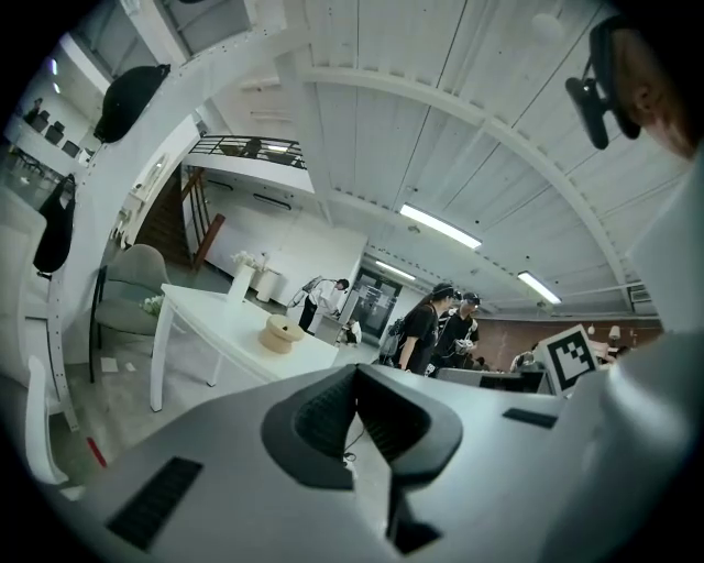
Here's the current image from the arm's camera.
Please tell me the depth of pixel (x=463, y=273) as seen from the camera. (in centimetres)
359.8
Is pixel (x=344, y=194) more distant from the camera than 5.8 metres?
no
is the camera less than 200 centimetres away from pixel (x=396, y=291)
no
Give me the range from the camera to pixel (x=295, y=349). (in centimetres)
67.4
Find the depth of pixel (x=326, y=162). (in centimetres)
215.8
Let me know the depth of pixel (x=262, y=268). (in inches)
35.2
